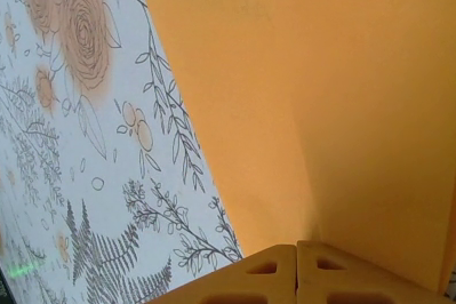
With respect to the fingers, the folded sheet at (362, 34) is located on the right.
